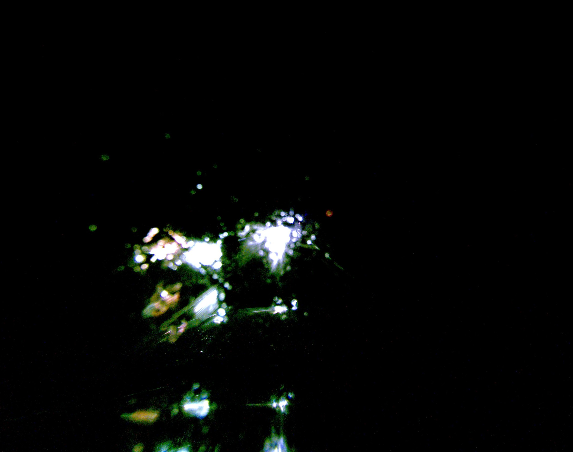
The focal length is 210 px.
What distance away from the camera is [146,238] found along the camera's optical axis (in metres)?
39.6

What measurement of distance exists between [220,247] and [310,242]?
13.2m

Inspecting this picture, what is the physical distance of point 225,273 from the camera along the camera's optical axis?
6725 millimetres

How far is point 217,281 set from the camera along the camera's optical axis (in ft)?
19.7

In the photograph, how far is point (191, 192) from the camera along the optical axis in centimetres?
5384

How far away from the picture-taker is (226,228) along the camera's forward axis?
31.6 feet

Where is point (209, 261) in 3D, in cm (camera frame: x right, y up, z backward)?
(-285, -129, -751)

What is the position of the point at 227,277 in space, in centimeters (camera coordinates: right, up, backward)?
(-198, -165, -674)

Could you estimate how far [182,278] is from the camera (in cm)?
714

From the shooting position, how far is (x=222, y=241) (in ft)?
26.1

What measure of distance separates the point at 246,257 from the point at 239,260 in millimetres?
622

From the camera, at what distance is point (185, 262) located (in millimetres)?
7351

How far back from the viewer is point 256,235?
35174 mm

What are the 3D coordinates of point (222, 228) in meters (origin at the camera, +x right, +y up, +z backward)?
(-3.01, -0.14, -9.47)
